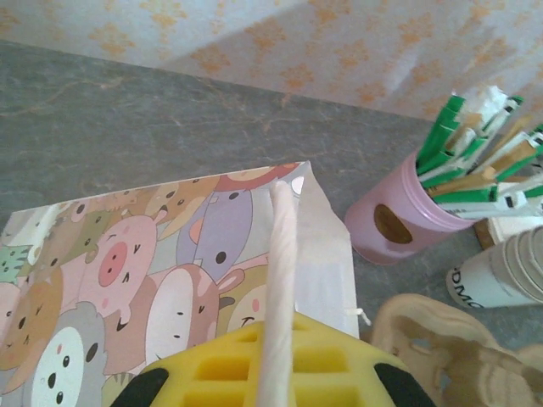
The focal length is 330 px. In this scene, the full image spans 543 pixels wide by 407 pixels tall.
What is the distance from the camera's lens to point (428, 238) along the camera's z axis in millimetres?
390

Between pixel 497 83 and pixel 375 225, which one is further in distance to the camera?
pixel 497 83

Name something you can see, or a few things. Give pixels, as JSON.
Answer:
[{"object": "cartoon bag", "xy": [127, 280]}]

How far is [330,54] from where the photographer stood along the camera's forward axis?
523mm

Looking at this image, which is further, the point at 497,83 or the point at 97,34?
the point at 497,83

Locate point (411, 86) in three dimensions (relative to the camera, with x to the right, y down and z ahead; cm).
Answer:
(25.8, -21.1, 59.3)

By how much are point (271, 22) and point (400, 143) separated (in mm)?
316

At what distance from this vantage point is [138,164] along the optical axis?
0.438 metres

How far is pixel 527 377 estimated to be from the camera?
0.906ft

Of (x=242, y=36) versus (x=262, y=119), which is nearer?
(x=242, y=36)

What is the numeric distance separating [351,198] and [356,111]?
0.638 feet

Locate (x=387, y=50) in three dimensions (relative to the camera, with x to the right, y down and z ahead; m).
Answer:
(0.189, -0.243, 0.522)

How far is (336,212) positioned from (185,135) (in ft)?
0.812

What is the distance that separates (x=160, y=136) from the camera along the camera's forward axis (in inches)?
18.38

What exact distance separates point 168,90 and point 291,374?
0.517m

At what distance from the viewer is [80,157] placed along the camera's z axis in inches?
16.45

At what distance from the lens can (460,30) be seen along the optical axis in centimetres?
49.9

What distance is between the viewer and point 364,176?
547mm
